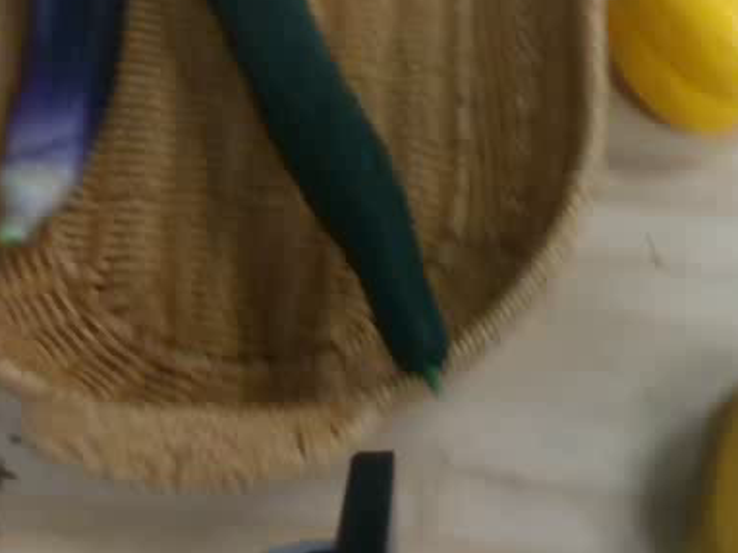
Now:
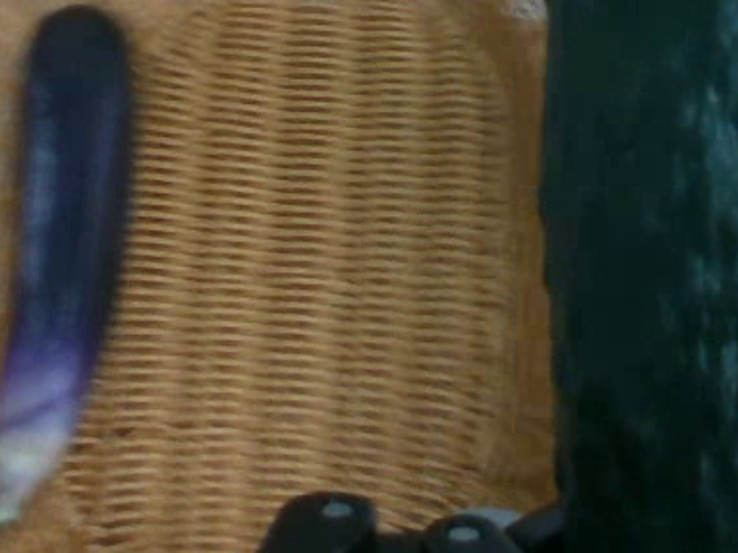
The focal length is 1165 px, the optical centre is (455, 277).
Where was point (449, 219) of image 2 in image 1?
[420, 29]
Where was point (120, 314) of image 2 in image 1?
[117, 96]
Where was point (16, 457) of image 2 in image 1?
[28, 184]
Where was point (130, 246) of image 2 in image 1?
[127, 39]
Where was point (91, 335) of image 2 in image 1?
[95, 97]
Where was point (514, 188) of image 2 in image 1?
[479, 8]
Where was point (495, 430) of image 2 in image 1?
[466, 201]
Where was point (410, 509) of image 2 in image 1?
hidden
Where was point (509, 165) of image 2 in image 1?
out of view
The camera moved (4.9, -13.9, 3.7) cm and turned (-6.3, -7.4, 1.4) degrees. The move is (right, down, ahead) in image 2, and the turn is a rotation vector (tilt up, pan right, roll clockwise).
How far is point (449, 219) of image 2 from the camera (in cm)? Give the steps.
In image 1: (420, 29)
Lens distortion: small
With the camera's turn undone = (420, 29) rotated by (6.3, 7.4, -1.4) degrees = (564, -111)
Parallax in y = -111 - 219 = -330 px
Pixels from centre = -111 - 277 = -388 px
Depth = (focal length * move down - pixels from centre * move ahead) / parallax = (1165 * (-13.9) - (-388) * 3.7) / (-330) = (-16193.5 - (-1435.6)) / (-330) = -14757.9 / (-330) = 44.7 cm
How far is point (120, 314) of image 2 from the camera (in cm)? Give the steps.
In image 1: (117, 96)
Lens distortion: small
With the camera's turn undone = (117, 96) rotated by (6.3, 7.4, -1.4) degrees = (264, -24)
Parallax in y = -24 - 314 = -338 px
Pixels from centre = -24 - 277 = -301 px
Depth = (focal length * move down - pixels from centre * move ahead) / parallax = (1165 * (-13.9) - (-301) * 3.7) / (-338) = (-16193.5 - (-1113.7)) / (-338) = -15079.8 / (-338) = 44.6 cm
